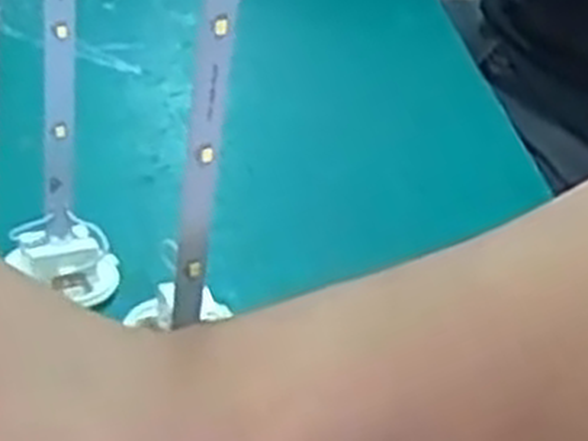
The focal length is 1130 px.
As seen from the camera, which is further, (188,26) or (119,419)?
(188,26)

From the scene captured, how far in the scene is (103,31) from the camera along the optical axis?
1.924 feet

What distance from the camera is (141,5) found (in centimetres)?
63.6

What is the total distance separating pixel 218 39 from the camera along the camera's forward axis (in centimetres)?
25.7

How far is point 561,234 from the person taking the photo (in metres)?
0.290

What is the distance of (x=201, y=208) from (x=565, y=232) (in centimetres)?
9.1

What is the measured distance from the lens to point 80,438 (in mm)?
185

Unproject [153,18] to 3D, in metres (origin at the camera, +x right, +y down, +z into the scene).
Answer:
(-0.078, -0.113, 0.621)

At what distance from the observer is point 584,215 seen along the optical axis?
0.974ft

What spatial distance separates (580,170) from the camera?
0.860 metres

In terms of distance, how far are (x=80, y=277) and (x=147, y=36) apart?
0.254 metres

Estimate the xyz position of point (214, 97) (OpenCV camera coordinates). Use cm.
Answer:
(-1.9, -2.9, 26.5)

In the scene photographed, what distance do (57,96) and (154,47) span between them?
24.1 cm

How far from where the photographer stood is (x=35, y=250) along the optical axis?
36.1 centimetres

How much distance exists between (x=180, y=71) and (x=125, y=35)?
6.3cm

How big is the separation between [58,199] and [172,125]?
0.141m

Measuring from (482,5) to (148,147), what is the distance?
0.626 m

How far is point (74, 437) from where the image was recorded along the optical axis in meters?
0.185

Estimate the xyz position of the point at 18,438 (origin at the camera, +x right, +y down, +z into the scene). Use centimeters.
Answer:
(-4.5, 3.5, 18.1)
